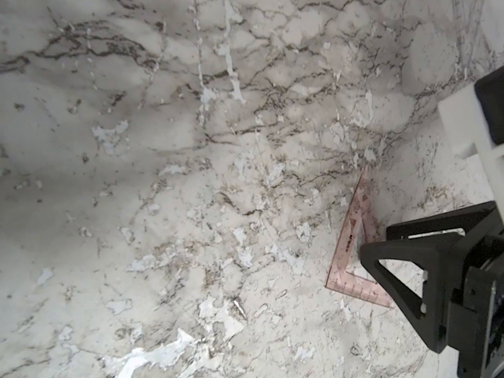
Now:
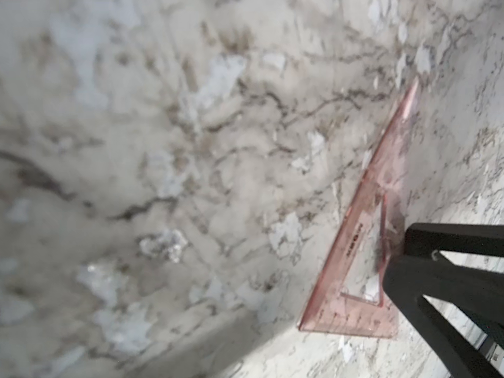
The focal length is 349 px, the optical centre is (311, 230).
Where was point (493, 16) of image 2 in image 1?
[419, 126]
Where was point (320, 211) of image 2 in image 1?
[319, 223]
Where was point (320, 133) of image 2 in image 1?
[316, 188]
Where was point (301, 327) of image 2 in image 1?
[315, 283]
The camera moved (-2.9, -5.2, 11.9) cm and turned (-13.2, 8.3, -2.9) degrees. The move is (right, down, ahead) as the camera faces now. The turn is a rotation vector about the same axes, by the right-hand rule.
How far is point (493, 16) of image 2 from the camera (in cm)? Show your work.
Same point in image 1: (419, 126)
Lens distortion: small, but non-square pixels can throw off triangulation
Estimated depth ~ 16.0 cm
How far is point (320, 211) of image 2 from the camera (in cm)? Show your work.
Same point in image 1: (319, 223)
Lens distortion: small
Corrected for the turn = (319, 223) rotated by (13.2, -8.3, 2.9) degrees = (270, 139)
Parallax in y = 139 - 211 = -72 px
Pixels from centre = 139 - 230 = -91 px
Depth = (focal length * move down - pixels from centre * move ahead) / parallax = (349 * (-5.2) - (-91) * 11.9) / (-72) = (-1814.8 - (-1082.9)) / (-72) = -731.9 / (-72) = 10.2 cm
